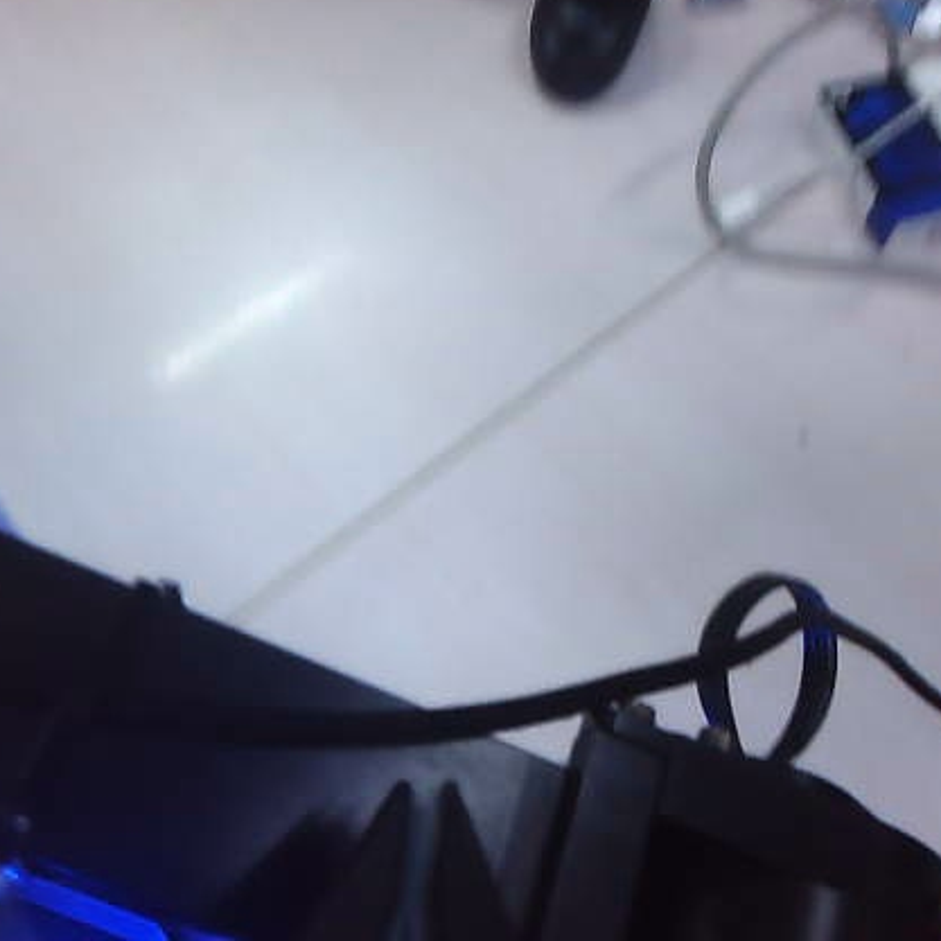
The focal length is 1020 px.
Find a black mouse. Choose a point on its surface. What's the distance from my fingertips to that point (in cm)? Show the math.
Where the fingertips would meet: at (422, 795), depth ~ 9.6 cm
Black mouse: at (592, 3), depth ~ 56.4 cm
Forward = object depth - fingertip depth = 56.4 - 9.6 = 46.8 cm
Right of the fingertips ~ 4.9 cm
Down from the fingertips ~ -25.2 cm
Total distance = sqrt(forward**2 + right**2 + down**2) = sqrt(46.8**2 + 4.9**2 + (-25.2)**2) = 53.4 cm
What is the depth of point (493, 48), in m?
0.595
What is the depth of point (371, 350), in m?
0.491
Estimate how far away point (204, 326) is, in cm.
49.3
